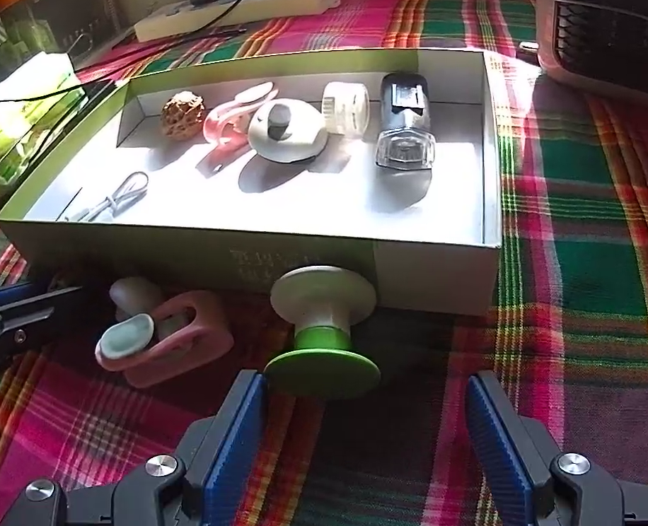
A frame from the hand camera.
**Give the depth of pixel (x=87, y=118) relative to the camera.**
It's about 0.242 m away.

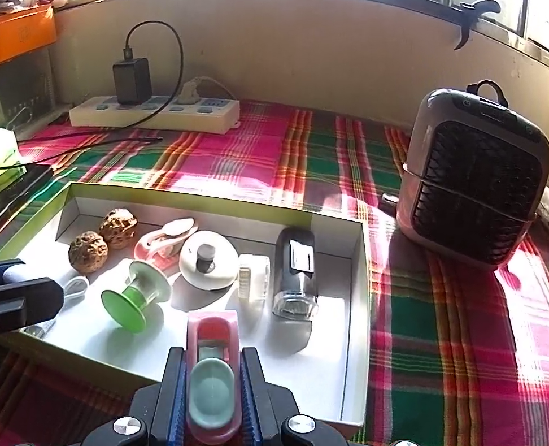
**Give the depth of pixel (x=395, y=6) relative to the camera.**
It's about 0.420 m away.

